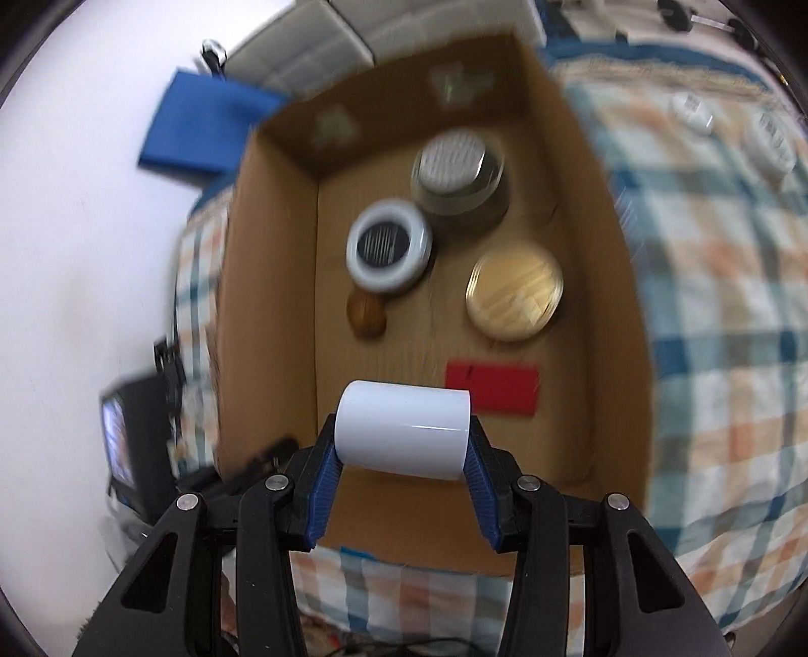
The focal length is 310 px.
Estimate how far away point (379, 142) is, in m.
0.271
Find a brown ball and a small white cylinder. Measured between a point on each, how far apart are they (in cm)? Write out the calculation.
Brown ball: at (366, 311), depth ≈ 24.4 cm
Small white cylinder: at (391, 427), depth ≈ 9.5 cm
Difference in the image plane ≈ 5.6 cm
Depth difference = 24.4 − 9.5 = 14.9 cm
Total distance = √(difference in the image plane² + depth difference²) = √(5.6² + 14.9²) = 15.9 cm
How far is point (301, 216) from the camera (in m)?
0.288
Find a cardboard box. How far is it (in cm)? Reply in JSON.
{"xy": [338, 151], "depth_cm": 28.0}
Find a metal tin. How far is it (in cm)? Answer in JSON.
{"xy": [514, 288], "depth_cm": 19.3}
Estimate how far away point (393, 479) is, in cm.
25.0
